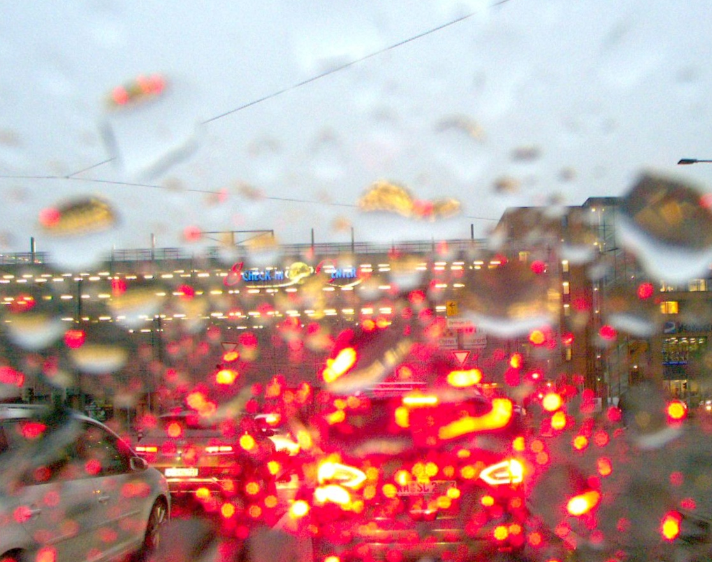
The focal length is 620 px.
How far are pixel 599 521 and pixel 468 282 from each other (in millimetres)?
20155

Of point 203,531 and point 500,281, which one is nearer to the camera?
point 203,531

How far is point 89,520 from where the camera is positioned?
16.4 feet

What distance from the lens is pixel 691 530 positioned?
695 centimetres

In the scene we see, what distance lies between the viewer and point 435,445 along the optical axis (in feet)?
15.3

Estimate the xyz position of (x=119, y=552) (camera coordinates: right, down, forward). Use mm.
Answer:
(-2171, 2462, 5514)

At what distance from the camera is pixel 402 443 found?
469 cm

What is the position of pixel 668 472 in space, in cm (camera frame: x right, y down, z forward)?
(605, 357, 1101)

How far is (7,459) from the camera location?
414cm

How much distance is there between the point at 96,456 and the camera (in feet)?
17.2

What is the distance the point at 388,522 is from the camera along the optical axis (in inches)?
178

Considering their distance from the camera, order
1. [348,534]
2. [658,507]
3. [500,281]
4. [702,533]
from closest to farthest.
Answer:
[348,534], [702,533], [658,507], [500,281]

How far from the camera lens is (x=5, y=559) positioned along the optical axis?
3.89 meters

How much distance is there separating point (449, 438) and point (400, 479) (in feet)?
1.63

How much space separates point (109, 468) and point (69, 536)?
98cm

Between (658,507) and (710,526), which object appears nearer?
(710,526)

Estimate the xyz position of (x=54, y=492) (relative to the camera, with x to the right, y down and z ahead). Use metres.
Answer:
(-2.26, 1.57, 4.63)

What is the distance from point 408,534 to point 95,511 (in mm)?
2633

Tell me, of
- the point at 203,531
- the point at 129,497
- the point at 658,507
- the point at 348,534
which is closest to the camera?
the point at 348,534

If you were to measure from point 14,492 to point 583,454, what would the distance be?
1433 centimetres

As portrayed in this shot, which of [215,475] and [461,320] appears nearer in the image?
[215,475]

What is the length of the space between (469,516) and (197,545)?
639cm

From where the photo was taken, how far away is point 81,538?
15.8 feet
